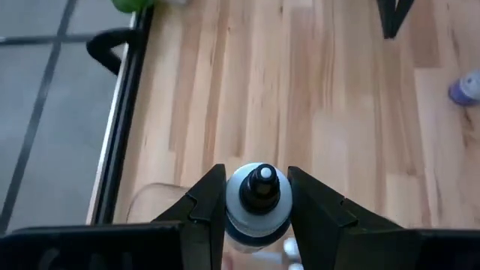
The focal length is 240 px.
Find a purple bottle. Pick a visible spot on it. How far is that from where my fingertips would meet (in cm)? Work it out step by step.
Where the fingertips would meet: at (264, 179), depth ≈ 11.0 cm
Purple bottle: at (463, 91), depth ≈ 28.2 cm
Forward = object depth - fingertip depth = 28.2 - 11.0 = 17.2 cm
Right of the fingertips ≈ 25.0 cm
Down from the fingertips ≈ -7.3 cm
Total distance = √(forward² + right² + down²) = √(17.2² + 25.0² + (-7.3)²) = 31.2 cm
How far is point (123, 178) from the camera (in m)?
0.360
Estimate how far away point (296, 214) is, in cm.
9.0
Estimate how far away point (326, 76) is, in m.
0.342
